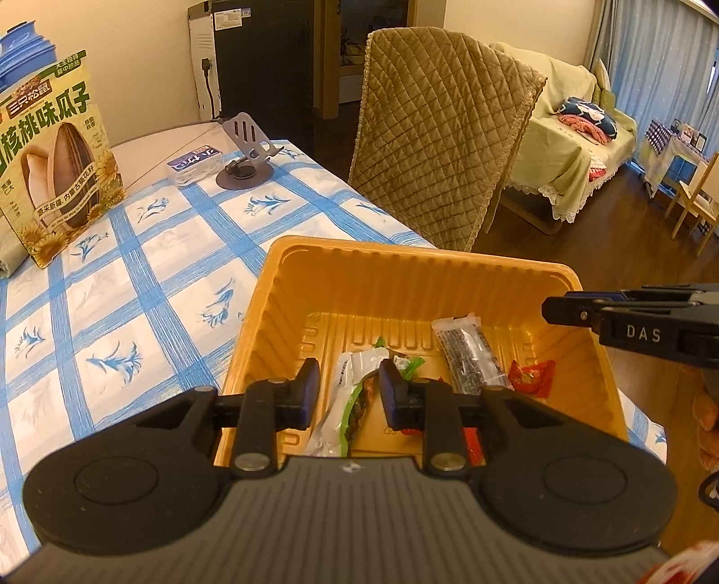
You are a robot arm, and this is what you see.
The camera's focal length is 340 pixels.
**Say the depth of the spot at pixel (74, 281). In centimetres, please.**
I'd estimate 31.0 centimetres.

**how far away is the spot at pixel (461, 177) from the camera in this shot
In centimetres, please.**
The camera is 70.2 centimetres from the spot at pixel (461, 177).

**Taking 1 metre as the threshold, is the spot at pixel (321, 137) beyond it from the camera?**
yes

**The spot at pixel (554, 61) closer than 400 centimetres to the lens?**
yes

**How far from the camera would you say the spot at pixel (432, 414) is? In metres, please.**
It's about 0.081 metres away.

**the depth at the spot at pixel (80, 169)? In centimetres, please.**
32.8 centimetres or so.

